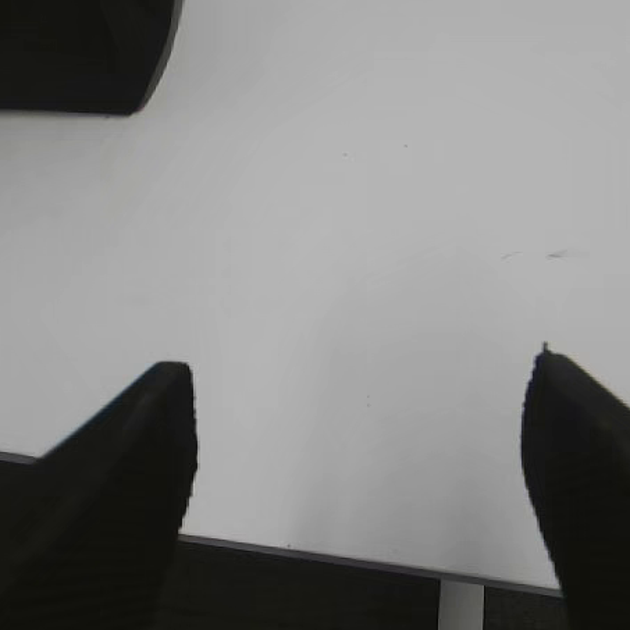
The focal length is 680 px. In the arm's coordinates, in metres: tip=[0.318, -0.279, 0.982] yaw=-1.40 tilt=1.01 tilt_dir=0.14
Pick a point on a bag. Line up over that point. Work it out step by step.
Bag: pixel (46, 32)
Going straight down, the gripper lands at: (333, 596)
Offset right in the picture ≈ -0.173 m
Offset up in the picture ≈ 0.301 m
Picture right, in the arm's axes = (cos(yaw), sin(yaw)) = (cos(-1.40), sin(-1.40)) = (0.170, -0.985)
Picture up, in the arm's axes = (-sin(yaw), cos(yaw)) = (0.985, 0.170)
Move = offset right · picture right + offset up · picture up = -0.173 · (0.170, -0.985) + 0.301 · (0.985, 0.170) = (0.267, 0.222) m
Goal = tip + move = (0.318, -0.279) + (0.267, 0.222) = (0.585, -0.057) m
Distance to move = √(0.267² + 0.222²) = 0.347 m
Lined up to begin with (within 0.02 m)? 0.347 ≥ 0.02, so no
